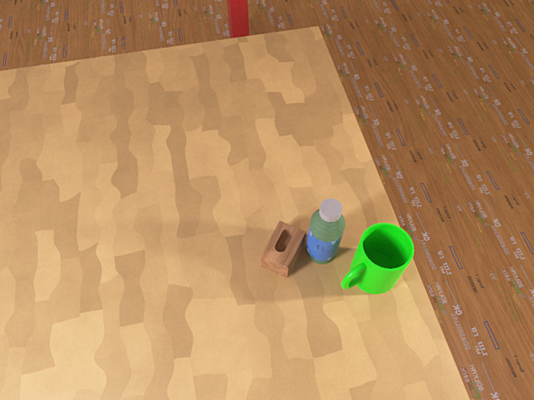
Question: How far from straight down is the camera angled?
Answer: 31 deg.

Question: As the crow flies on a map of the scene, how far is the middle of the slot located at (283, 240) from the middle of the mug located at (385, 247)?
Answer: 0.15 m.

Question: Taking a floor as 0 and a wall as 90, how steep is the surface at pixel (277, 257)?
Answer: 1 deg.

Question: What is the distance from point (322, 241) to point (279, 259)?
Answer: 0.07 m.

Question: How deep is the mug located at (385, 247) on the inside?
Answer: 0.09 m.

